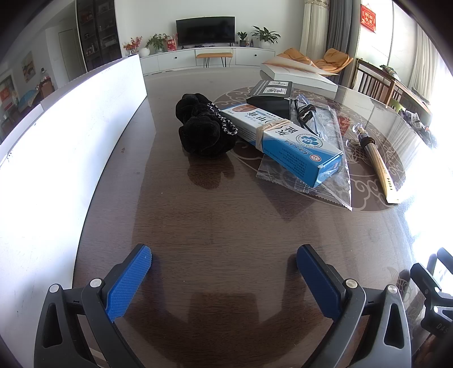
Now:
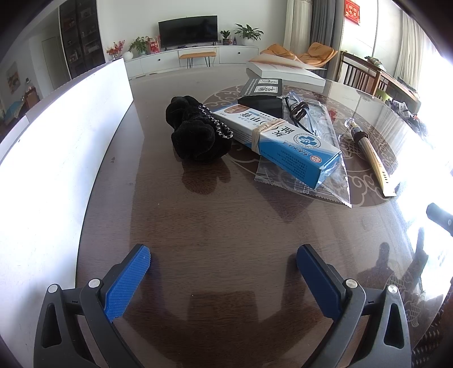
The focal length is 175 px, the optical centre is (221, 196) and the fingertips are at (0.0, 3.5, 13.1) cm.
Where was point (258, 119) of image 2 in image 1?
[264, 119]
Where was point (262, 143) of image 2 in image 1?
[265, 141]
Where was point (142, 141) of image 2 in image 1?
[153, 134]
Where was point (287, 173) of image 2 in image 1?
[289, 172]
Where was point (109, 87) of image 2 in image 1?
[123, 82]
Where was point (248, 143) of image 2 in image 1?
[253, 141]
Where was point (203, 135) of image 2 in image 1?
[208, 130]
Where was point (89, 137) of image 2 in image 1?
[101, 127]
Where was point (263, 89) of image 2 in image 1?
[272, 90]
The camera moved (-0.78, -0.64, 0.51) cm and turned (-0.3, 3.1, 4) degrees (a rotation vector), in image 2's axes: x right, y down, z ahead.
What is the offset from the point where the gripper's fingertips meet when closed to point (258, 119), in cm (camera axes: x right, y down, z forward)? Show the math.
Match in image 1: (264, 119)
Lens distortion: small
Corrected for the turn = (264, 119) rotated by (0.3, -3.1, -4) degrees = (249, 116)
Shift in x = 249 − 258 = -9 px, too small to triangulate
Depth by eye ≈ 16.3 cm
Right of the camera ≈ 3.8 cm
Down from the camera ≈ -7.8 cm
From the fingertips = (right, down, depth) − fingertips = (3.8, -7.8, 16.3) − (0.0, 3.5, 13.1) = (3.8, -11.3, 3.2) cm
If I closed now, would that point be between the fingertips? no
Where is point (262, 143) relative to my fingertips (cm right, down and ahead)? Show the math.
Match in image 1: (265, 141)
Lens distortion: small
Corrected for the turn = (265, 141) rotated by (0.3, -3.1, -4) degrees = (251, 138)
Shift in x = 251 − 262 = -11 px
Pixels from centre = 251 − 221 = 30 px
Depth = (focal length × move right − pixels from centre × move ahead) ÷ shift = (175 × (-0.78) − 30 × 0.51) ÷ (-11) = (-136.5 − 15.3) ÷ (-11) = -151.8 ÷ (-11) = 13.8 cm
Right of the camera ≈ 3.3 cm
Down from the camera ≈ -4.4 cm
From the fingertips = (right, down, depth) − fingertips = (3.3, -4.4, 13.8) − (0.0, 3.5, 13.1) = (3.3, -7.9, 0.7) cm
If I closed now, would that point be between the fingertips? no
